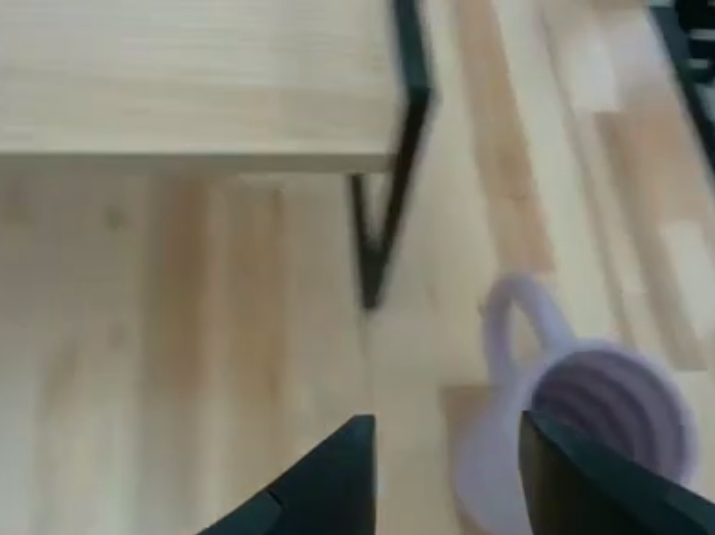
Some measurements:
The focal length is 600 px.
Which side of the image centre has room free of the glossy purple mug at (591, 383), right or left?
left
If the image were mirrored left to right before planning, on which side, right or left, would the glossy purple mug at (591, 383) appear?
left
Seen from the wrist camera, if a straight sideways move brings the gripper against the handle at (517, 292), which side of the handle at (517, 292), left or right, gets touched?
left
